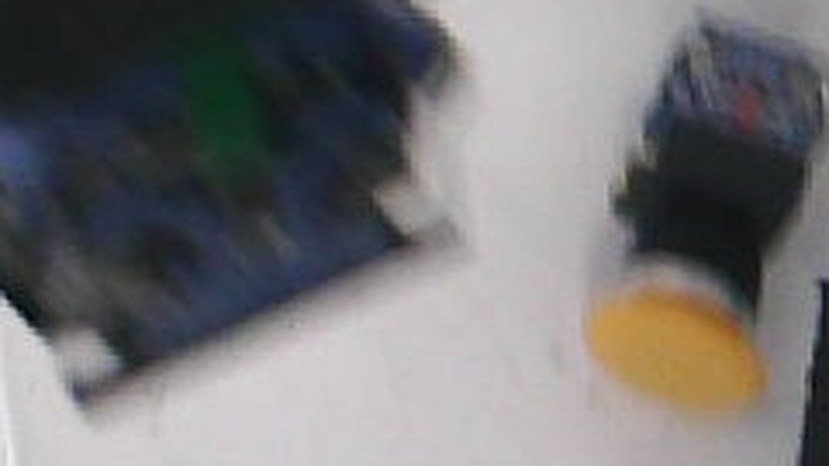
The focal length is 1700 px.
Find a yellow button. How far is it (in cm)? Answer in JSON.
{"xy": [671, 343], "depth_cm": 36.0}
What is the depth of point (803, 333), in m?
0.388
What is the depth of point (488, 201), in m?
0.392
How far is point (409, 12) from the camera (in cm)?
18.9
